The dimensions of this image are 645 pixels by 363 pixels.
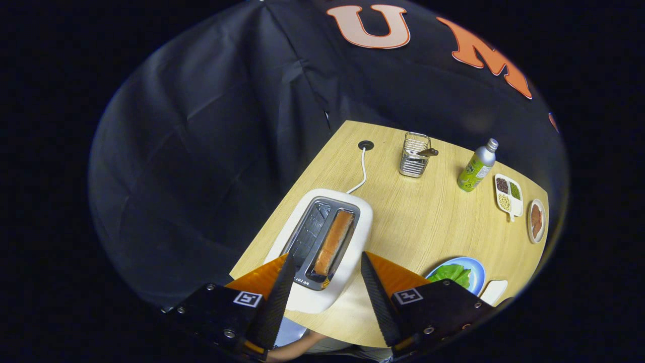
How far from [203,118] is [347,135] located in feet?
1.871

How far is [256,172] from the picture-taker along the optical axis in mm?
739

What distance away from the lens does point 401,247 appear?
0.327m

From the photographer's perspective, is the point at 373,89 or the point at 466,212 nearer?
the point at 466,212

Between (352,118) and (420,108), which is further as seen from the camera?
(352,118)

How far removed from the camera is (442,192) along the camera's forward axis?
0.379 meters

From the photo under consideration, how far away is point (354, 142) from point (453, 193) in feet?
1.266

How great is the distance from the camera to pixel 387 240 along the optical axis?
1.136ft

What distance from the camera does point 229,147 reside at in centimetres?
58.0

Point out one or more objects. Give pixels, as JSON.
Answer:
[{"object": "toaster", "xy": [322, 242]}, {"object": "wire holder", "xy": [414, 155]}, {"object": "bottle", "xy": [476, 166]}, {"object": "blue plate", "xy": [475, 272]}, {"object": "white divided dish", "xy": [509, 195]}, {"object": "white cord", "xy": [363, 163]}]

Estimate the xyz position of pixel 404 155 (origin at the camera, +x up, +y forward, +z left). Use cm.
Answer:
(9.6, 38.6, -19.8)

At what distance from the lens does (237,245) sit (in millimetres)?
708

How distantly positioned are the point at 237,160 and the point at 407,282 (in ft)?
2.411

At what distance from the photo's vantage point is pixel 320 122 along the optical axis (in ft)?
2.821

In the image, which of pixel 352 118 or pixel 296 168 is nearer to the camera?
pixel 352 118

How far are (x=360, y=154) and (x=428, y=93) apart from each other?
1.335ft

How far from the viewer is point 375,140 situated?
556mm

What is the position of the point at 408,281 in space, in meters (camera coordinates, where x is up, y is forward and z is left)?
(-0.070, 0.082, -0.053)
